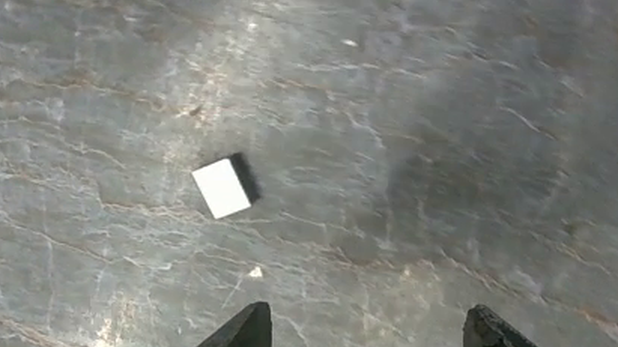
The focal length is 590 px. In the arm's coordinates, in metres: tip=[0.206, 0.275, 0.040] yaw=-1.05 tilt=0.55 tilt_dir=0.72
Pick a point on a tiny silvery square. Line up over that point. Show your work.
Tiny silvery square: pixel (223, 188)
Where the gripper would land: (377, 272)
Gap right in the image ≈ -0.043 m
Gap up in the image ≈ 0.027 m
Image right, in the arm's axes = (cos(yaw), sin(yaw)) = (cos(-1.05), sin(-1.05)) = (0.498, -0.867)
Image up, in the arm's axes = (-sin(yaw), cos(yaw)) = (0.867, 0.498)
Move = gap right × image right + gap up × image up = -0.043 × (0.498, -0.867) + 0.027 × (0.867, 0.498) = (0.002, 0.051) m
New position = tip + move = (0.206, 0.275) + (0.002, 0.051) = (0.208, 0.326) m
Length of the move = √(0.002² + 0.051²) = 0.051 m
Lined up already (within 0.02 m)? 0.051 ≥ 0.02, so no
